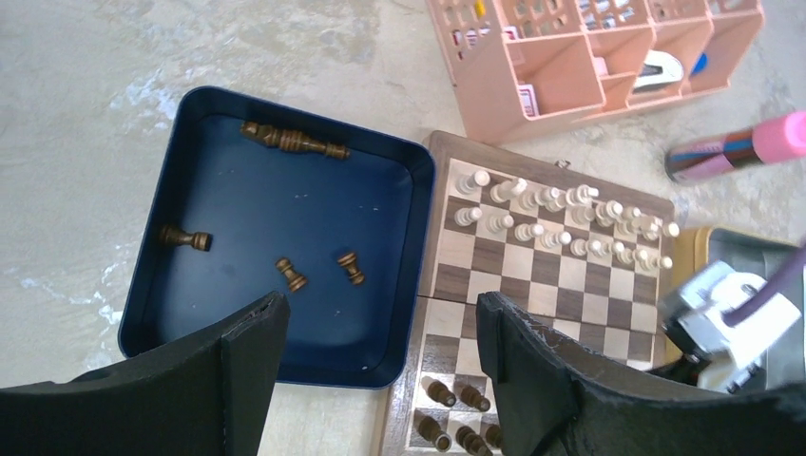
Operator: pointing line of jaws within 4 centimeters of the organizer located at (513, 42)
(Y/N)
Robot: N
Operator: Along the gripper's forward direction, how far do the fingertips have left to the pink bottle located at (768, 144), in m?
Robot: Roughly 0.231 meters
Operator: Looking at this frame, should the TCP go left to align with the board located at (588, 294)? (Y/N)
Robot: N
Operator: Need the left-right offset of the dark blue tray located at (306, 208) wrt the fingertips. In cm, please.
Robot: 7.6 centimeters left
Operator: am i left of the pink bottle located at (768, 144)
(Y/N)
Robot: Y
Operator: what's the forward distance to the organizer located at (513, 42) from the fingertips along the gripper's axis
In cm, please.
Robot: Roughly 23.5 centimeters
